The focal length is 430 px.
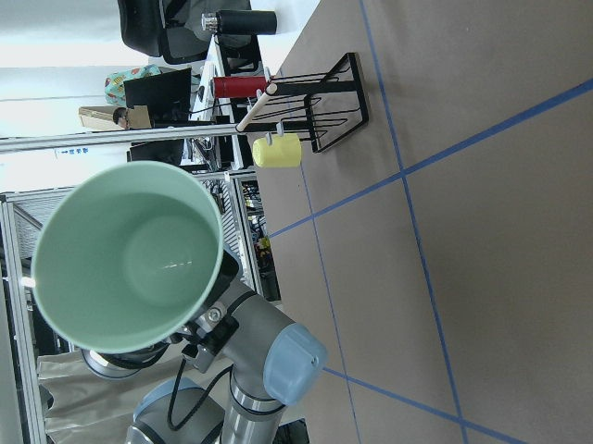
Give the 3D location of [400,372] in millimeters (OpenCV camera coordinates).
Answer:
(197, 288, 809)

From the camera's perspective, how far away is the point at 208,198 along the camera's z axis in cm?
18.5

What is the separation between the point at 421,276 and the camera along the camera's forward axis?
699mm

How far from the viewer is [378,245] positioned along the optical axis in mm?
809

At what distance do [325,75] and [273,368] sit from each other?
626 millimetres

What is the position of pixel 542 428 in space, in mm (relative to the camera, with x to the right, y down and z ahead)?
(302, 256, 522)

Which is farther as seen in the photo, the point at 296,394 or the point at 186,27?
the point at 186,27

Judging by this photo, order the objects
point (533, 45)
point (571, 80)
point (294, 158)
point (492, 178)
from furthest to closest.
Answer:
point (294, 158)
point (492, 178)
point (533, 45)
point (571, 80)

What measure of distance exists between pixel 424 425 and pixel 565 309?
40.3 cm

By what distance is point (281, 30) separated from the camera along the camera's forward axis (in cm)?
133.0

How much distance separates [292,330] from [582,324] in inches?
12.10

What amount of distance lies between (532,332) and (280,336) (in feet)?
1.013

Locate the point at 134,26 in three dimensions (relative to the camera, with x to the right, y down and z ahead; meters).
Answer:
(-0.826, -0.992, 2.176)

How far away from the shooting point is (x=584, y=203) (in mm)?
429

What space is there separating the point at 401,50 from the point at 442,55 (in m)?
0.094

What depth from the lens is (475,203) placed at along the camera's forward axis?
1.853 feet

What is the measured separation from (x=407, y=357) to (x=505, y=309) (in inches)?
10.81

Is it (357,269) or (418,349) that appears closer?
(418,349)

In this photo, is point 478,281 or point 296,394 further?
point 478,281

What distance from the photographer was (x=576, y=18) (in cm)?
40.6

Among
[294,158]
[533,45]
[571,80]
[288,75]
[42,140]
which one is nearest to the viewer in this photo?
[571,80]

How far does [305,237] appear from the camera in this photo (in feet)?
3.747

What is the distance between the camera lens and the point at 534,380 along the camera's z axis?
0.522 meters
